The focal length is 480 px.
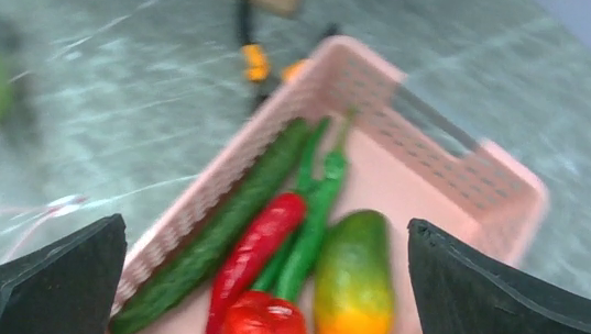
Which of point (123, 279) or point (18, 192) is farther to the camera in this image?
point (18, 192)

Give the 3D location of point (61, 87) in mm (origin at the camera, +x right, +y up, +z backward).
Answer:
(-202, 69, -404)

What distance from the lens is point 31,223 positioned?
361 mm

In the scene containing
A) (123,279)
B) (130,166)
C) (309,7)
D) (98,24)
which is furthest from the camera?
(309,7)

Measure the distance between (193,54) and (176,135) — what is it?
0.275ft

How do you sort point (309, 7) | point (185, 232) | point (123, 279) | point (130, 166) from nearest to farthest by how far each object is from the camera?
point (123, 279), point (185, 232), point (130, 166), point (309, 7)

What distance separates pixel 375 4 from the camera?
506 millimetres

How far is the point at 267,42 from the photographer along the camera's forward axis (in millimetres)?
462

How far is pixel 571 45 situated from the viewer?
54.2 cm

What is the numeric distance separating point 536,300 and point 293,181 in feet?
1.072

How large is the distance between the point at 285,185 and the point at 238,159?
0.233 ft

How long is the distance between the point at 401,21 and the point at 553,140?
196 millimetres

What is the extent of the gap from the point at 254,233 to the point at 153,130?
5.26 inches

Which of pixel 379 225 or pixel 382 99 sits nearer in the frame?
pixel 379 225

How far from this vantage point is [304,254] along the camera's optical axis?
0.370 meters

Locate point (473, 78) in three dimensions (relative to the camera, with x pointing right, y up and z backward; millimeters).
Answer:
(183, 91, -497)

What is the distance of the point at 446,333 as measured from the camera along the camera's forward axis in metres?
0.114

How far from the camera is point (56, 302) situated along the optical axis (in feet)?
0.339

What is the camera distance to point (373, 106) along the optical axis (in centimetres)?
41.0

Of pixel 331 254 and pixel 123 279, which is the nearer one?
pixel 123 279

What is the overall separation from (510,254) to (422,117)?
12.7 cm

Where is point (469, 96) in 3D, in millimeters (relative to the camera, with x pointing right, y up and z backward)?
(175, 72, -487)

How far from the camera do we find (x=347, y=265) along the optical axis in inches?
13.57
